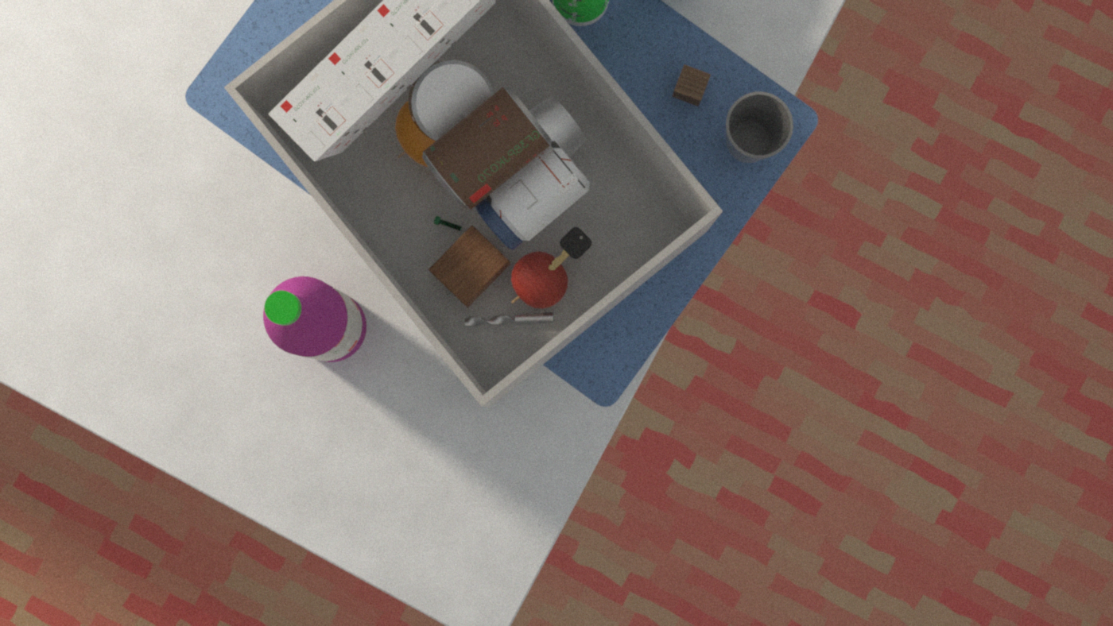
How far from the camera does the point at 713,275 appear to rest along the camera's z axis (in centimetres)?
257.7

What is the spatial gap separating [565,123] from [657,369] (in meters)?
1.01

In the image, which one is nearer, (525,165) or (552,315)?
(525,165)

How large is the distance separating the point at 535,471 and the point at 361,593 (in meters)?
0.98

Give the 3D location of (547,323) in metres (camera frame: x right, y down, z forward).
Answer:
(-0.010, 0.012, 1.667)

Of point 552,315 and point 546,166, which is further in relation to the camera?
point 552,315

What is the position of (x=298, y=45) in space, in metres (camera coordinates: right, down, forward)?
(-0.255, -0.265, 1.539)

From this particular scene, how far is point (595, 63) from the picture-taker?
151.7 centimetres

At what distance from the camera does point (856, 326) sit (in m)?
2.57

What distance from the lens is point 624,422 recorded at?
2561 mm

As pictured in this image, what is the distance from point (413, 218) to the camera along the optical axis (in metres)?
1.68

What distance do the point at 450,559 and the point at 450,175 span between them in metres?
0.42

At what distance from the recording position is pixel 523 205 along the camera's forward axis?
1539 millimetres

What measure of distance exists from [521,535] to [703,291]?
99.9cm

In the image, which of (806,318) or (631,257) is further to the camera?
(806,318)

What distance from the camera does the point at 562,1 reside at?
5.305ft

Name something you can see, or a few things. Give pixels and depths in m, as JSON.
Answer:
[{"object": "block", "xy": [691, 85], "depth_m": 1.656}, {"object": "bolt", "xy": [446, 223], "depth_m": 1.667}]

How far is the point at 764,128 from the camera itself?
5.509 feet
